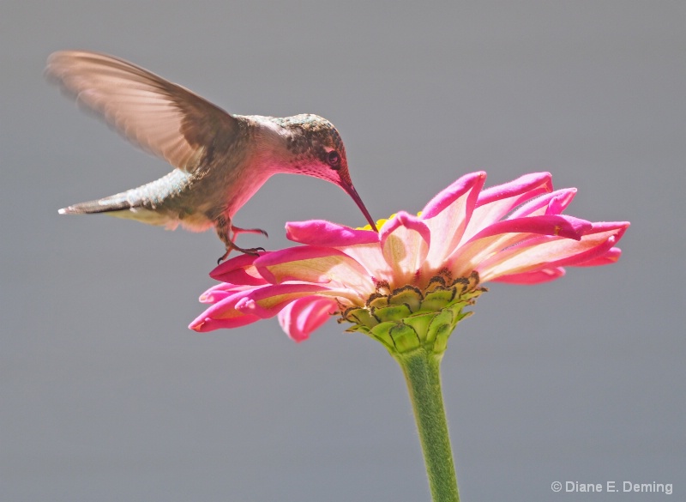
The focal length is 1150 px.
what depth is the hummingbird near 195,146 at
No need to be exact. 30 centimetres
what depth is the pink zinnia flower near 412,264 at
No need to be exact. 24 centimetres
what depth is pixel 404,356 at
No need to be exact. 25 centimetres
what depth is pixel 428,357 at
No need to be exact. 25 centimetres
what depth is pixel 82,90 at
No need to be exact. 28 centimetres
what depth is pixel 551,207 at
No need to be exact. 24 centimetres
